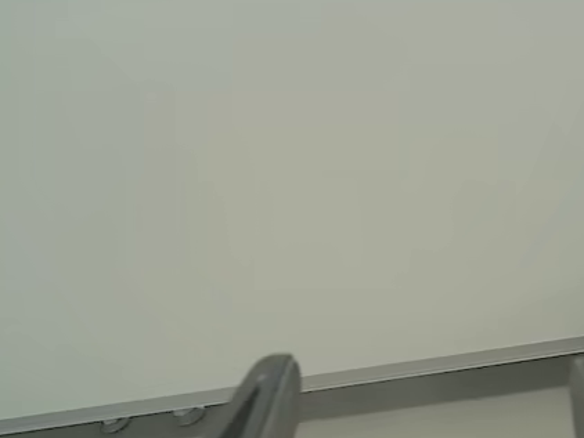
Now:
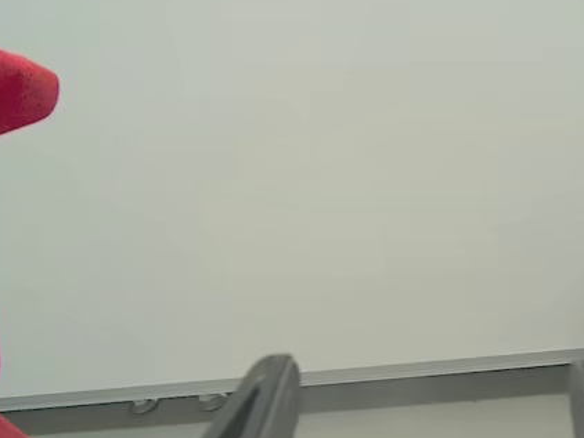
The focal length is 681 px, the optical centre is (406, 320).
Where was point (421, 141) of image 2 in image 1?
[396, 108]
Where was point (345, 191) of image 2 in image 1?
[313, 172]
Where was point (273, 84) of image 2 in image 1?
[217, 52]
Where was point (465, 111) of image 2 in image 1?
[445, 68]
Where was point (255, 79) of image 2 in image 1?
[195, 47]
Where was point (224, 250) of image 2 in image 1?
[182, 250]
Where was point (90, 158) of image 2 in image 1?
[17, 154]
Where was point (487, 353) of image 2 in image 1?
[490, 345]
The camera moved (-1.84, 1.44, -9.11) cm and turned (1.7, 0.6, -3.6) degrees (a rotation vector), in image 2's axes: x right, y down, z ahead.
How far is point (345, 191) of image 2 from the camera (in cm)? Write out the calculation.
Same point in image 1: (313, 172)
Lens distortion: small
With the camera's turn undone = (313, 172) rotated by (-1.7, -0.6, 3.6) degrees = (315, 187)
Shift in x = 315 − 345 = -30 px
Pixels from centre = 315 − 406 = -91 px
Depth = (focal length × move right − pixels from centre × move ahead) / shift = (681 × (-1.84) − (-91) × (-9.11)) / (-30) = (-1253.04 − 829.01) / (-30) = -2082.05 / (-30) = 69.4 cm
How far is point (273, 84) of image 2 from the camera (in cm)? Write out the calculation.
Same point in image 1: (217, 52)
Lens distortion: small
With the camera's turn undone = (217, 52) rotated by (-1.7, -0.6, 3.6) degrees = (228, 63)
Shift in x = 228 − 273 = -45 px
Pixels from centre = 228 − 406 = -178 px
Depth = (focal length × move right − pixels from centre × move ahead) / shift = (681 × (-1.84) − (-178) × (-9.11)) / (-45) = (-1253.04 − 1621.58) / (-45) = -2874.62 / (-45) = 63.9 cm
